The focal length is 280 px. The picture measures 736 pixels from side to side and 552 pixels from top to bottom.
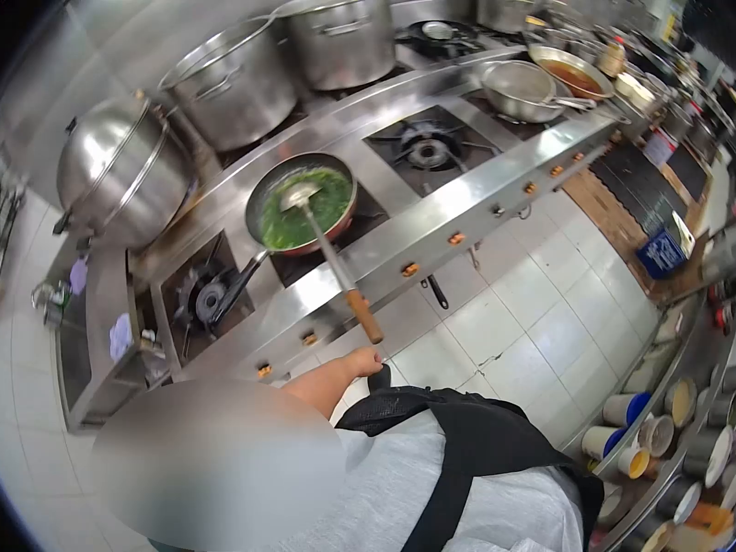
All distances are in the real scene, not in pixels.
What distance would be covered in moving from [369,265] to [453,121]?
563 mm

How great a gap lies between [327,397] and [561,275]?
1.368 meters

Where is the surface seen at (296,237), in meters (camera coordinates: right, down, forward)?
(-0.169, -0.092, 0.655)

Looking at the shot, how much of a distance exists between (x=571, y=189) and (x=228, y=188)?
6.000ft

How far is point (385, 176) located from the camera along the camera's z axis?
2.346 ft

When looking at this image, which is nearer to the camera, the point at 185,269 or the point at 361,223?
the point at 361,223

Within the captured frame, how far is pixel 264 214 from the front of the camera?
0.691 m

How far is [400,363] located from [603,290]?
118.0 cm

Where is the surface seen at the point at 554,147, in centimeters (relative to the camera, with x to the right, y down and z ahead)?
(58.0, -41.9, 68.9)

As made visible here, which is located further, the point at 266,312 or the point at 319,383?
the point at 266,312

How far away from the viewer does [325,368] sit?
450mm

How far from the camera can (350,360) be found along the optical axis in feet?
1.727

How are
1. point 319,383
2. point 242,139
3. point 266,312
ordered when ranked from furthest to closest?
point 242,139
point 266,312
point 319,383

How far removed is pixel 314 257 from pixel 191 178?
1.690 feet

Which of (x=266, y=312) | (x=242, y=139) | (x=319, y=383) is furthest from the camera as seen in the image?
(x=242, y=139)

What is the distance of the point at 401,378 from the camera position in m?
1.229

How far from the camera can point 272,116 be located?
72.5 centimetres

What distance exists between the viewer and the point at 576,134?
2.296 feet

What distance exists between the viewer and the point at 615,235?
122.9cm

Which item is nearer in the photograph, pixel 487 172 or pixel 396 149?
pixel 487 172

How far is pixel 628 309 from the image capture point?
1118 millimetres

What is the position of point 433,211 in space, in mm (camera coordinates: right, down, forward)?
(159, -159, 669)

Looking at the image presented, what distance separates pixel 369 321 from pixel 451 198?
42.8 cm
